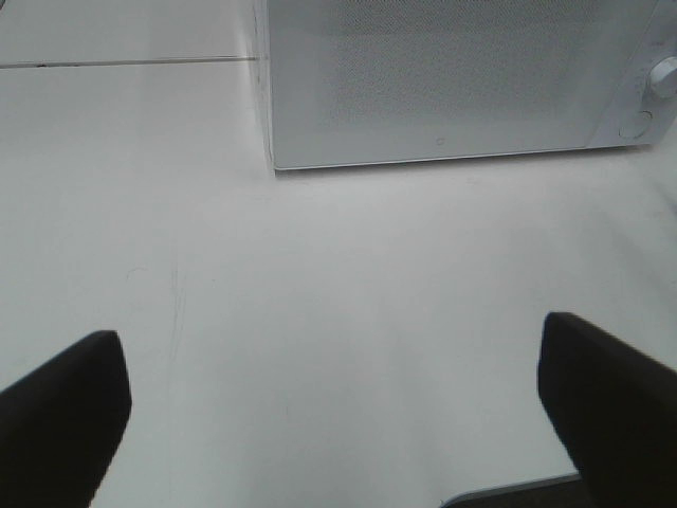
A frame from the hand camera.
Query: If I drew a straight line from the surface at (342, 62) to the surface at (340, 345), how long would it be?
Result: It's about 241mm.
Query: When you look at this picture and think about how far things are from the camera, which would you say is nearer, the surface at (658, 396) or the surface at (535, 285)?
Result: It looks like the surface at (658, 396) is nearer.
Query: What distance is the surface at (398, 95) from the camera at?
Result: About 497mm.
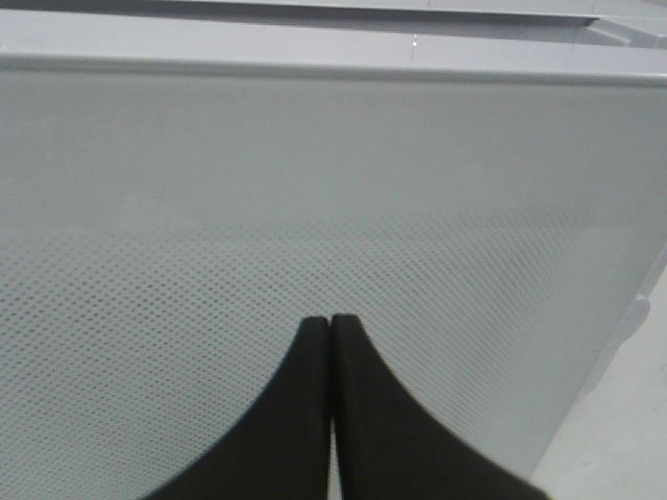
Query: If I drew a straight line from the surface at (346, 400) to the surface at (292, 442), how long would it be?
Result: It's about 15mm.
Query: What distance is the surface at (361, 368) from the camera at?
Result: About 92mm.
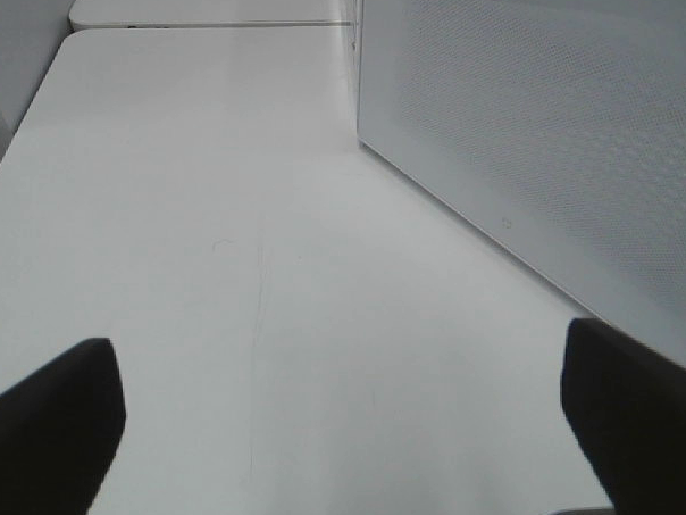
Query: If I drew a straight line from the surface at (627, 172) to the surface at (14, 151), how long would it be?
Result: It's about 530mm.
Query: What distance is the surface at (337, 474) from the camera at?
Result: About 354mm.
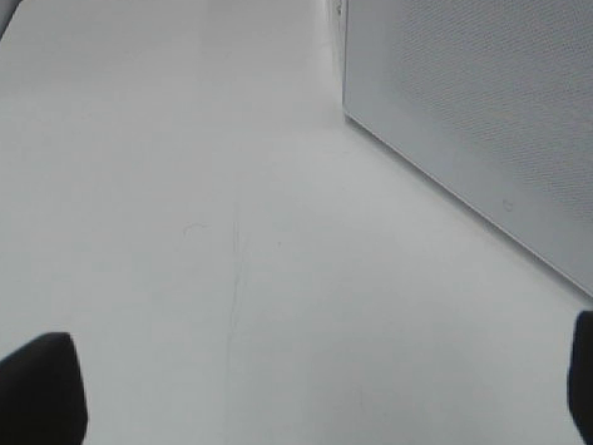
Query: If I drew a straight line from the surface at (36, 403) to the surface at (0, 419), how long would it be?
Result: It's about 10mm.
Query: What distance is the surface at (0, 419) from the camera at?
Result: About 96mm.
